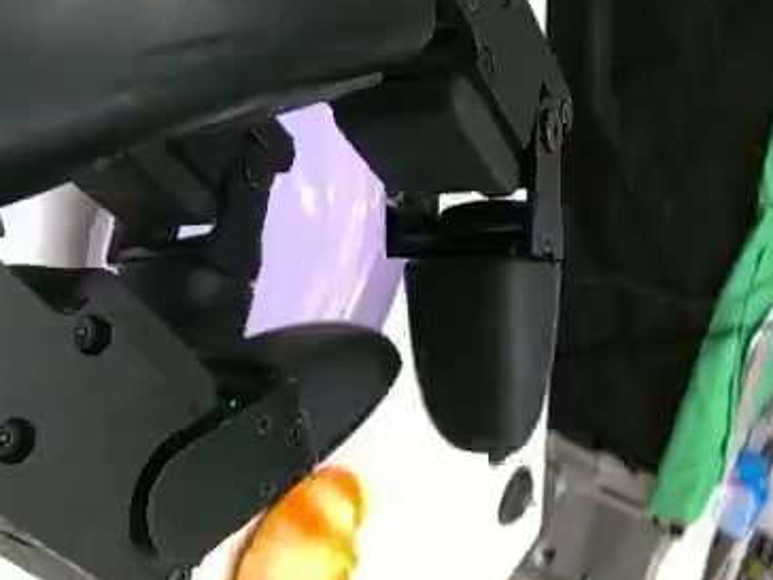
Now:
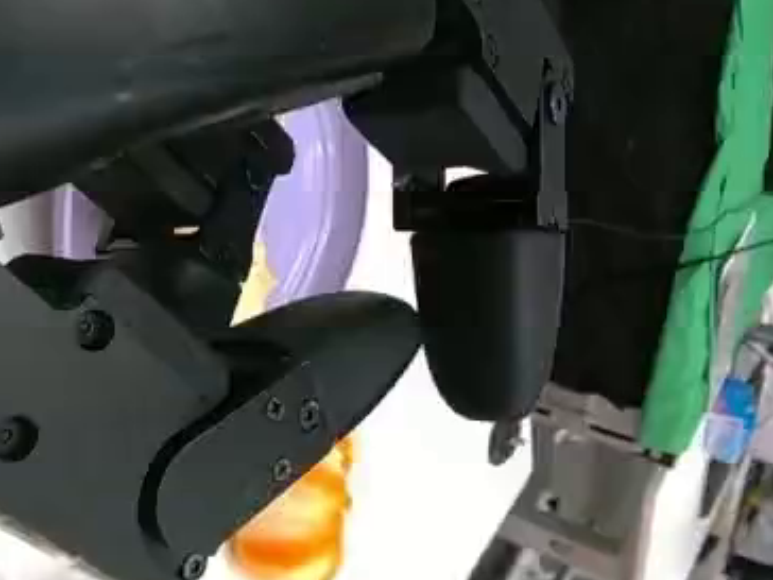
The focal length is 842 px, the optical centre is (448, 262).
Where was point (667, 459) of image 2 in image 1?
[676, 529]
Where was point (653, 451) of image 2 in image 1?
[662, 519]
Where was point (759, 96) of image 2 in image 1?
out of view
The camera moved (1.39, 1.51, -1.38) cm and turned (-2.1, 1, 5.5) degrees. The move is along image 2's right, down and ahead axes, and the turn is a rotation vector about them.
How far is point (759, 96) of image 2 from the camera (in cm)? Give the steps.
In image 1: out of view, so can't triangulate
Estimated depth ≈ 95.7 cm
